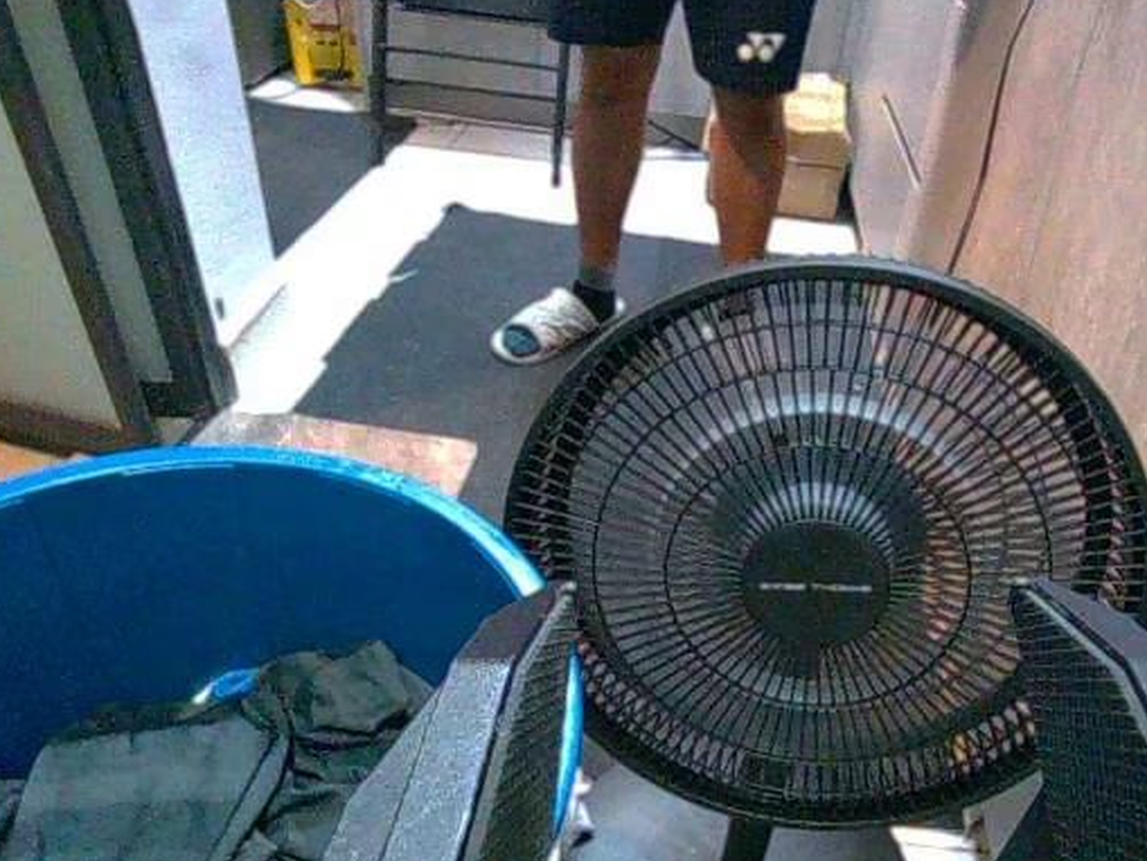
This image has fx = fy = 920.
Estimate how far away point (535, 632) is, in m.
0.10
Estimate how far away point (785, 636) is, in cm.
51.6
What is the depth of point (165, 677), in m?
0.50
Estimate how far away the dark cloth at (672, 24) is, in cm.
121.4
